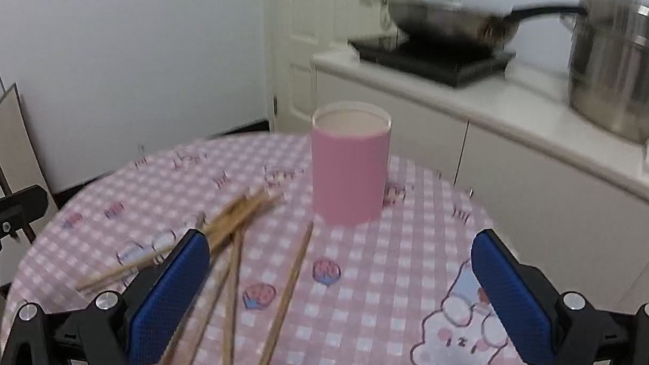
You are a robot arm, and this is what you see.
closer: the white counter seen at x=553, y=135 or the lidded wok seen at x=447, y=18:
the white counter
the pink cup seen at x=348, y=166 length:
135 mm
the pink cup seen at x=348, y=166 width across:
77 mm
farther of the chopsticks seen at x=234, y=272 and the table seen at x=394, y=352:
the chopsticks
